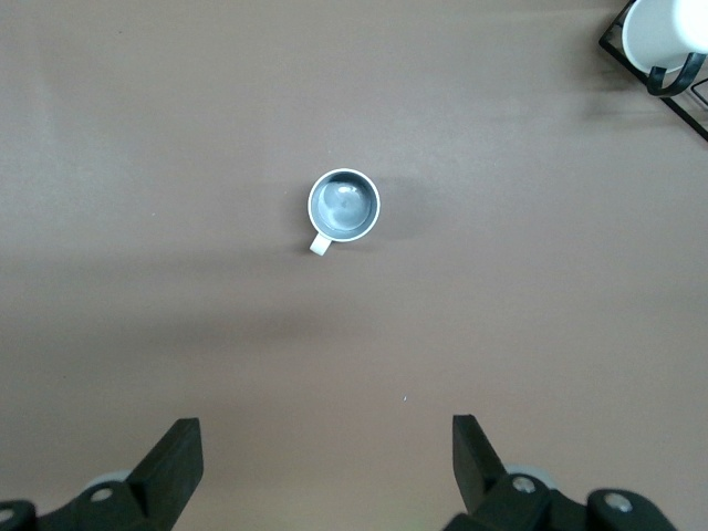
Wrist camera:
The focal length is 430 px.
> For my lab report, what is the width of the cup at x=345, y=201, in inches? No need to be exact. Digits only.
4
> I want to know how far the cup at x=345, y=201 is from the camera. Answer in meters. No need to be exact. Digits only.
0.58
